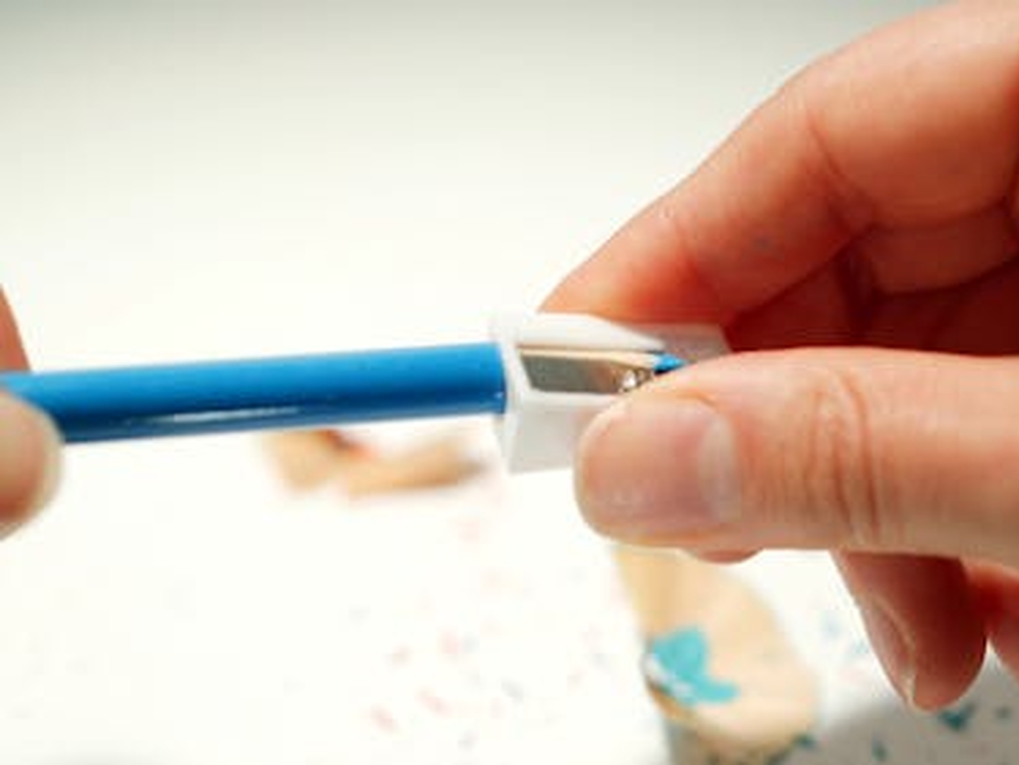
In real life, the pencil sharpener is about 25 mm long.
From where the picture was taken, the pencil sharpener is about 206 mm away.
